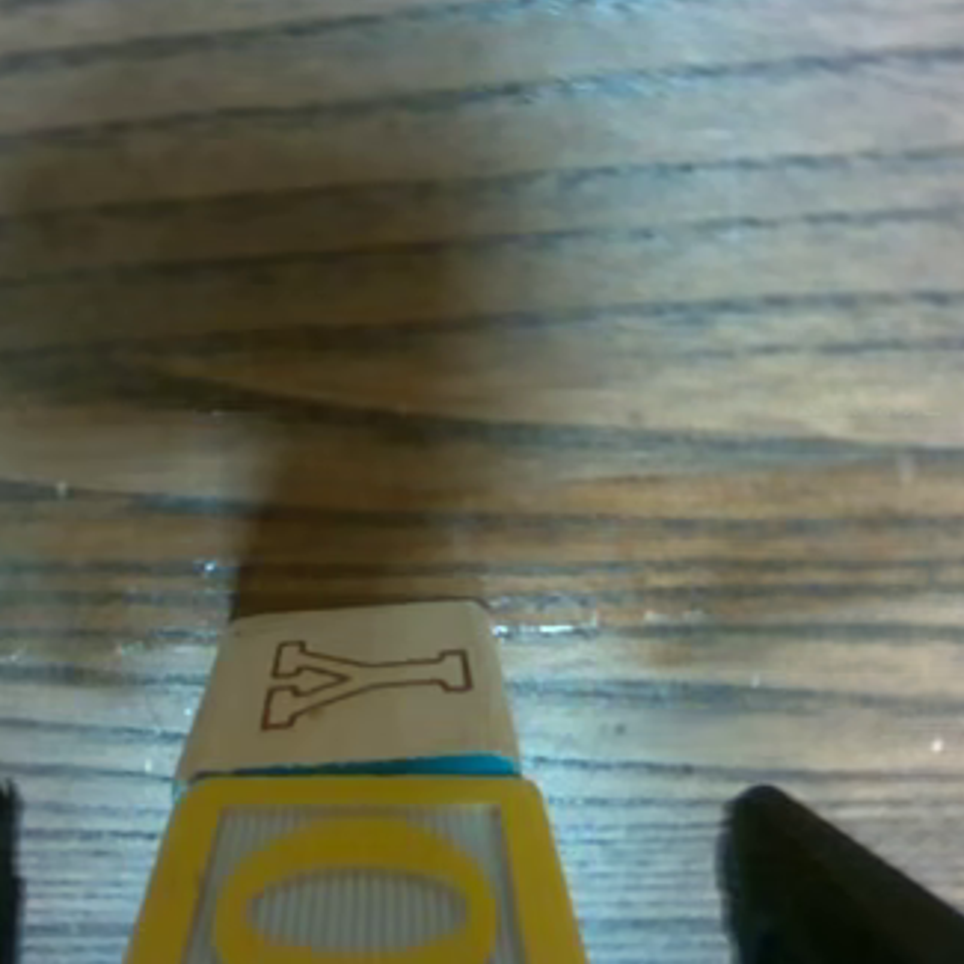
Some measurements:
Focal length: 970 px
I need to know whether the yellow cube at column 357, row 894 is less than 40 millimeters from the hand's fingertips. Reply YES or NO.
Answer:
YES
